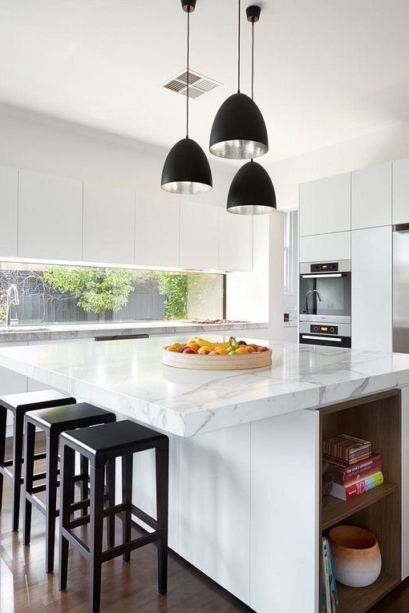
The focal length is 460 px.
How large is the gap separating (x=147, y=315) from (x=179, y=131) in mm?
2006

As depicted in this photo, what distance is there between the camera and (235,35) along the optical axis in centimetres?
276

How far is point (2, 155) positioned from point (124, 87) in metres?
1.25

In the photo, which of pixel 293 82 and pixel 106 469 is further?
pixel 293 82

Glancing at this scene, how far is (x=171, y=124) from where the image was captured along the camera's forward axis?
4.26 metres

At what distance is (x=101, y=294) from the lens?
482 centimetres

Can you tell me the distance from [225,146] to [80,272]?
2795mm

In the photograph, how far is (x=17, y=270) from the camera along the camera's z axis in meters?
4.24

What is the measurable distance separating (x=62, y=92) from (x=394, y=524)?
11.8 ft

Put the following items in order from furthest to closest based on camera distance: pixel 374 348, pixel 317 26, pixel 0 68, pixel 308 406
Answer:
pixel 374 348, pixel 0 68, pixel 317 26, pixel 308 406

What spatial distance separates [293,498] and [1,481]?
67.3 inches

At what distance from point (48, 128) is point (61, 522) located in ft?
11.5

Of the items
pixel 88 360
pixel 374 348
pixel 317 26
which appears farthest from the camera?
pixel 374 348

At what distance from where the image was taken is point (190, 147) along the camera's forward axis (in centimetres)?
228

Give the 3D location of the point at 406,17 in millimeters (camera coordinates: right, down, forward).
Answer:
(1148, -1649, 2553)

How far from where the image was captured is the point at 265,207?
2.69 metres

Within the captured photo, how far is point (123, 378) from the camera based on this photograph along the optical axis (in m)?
1.64

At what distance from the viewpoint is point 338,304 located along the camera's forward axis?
4152mm

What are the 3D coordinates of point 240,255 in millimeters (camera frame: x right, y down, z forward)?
(434, -611, 5448)

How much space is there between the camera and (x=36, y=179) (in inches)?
152

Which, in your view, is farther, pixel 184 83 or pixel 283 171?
pixel 283 171

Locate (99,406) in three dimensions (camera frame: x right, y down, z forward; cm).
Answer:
(-54, 51, 241)

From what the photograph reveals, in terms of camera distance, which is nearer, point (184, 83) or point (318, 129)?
point (184, 83)
